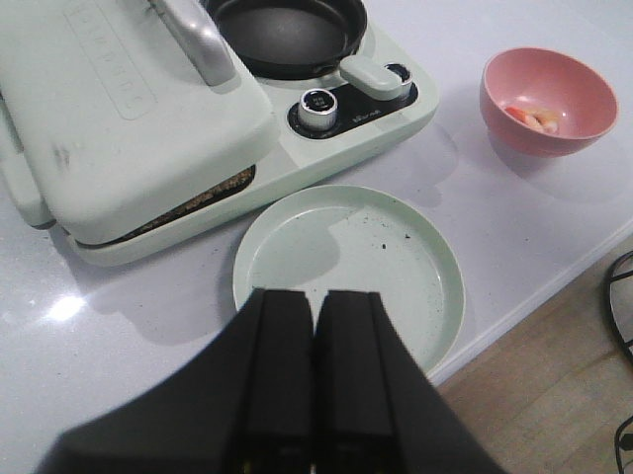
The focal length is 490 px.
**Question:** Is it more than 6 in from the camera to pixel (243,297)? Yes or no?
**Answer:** Yes.

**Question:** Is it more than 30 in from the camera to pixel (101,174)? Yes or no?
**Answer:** No.

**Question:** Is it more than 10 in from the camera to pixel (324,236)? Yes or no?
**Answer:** Yes.

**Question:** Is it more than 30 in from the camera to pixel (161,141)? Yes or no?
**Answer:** No.

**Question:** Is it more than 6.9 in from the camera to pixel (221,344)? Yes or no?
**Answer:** No.

